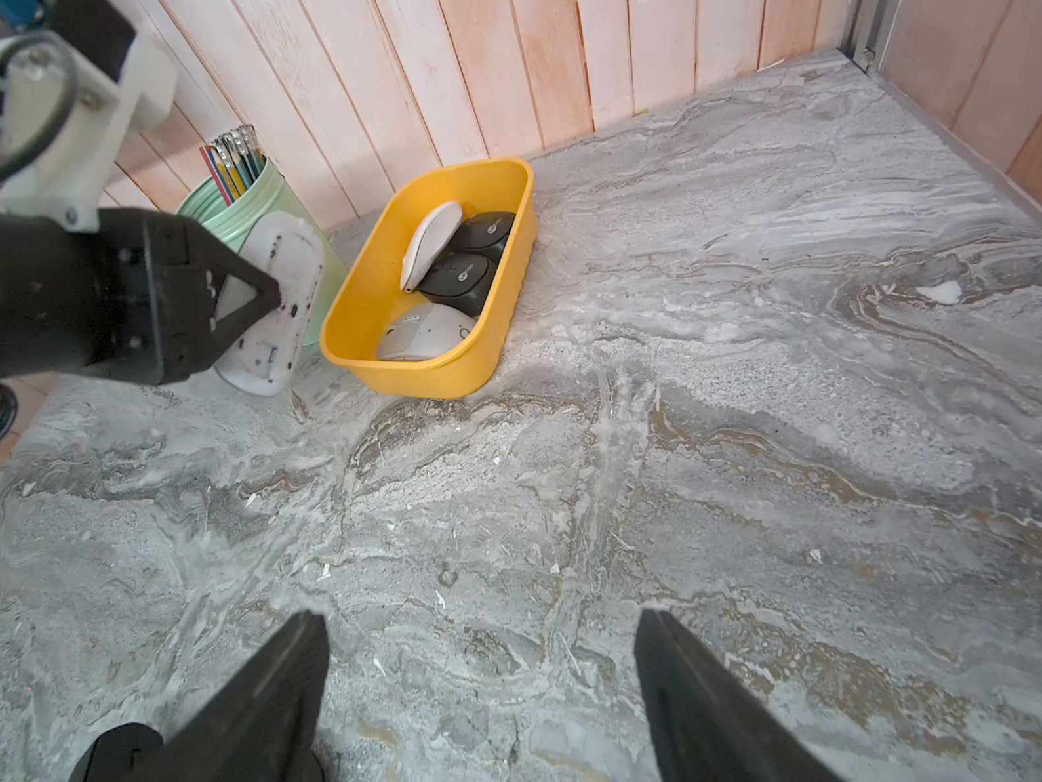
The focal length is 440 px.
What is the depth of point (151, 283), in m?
0.18
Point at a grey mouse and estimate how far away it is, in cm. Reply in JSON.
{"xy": [433, 327], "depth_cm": 38.3}
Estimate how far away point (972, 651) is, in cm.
20.2
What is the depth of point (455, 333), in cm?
38.2
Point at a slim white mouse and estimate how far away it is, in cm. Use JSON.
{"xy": [433, 233], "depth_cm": 44.9}
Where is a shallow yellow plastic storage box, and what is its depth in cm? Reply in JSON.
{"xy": [490, 184], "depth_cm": 45.9}
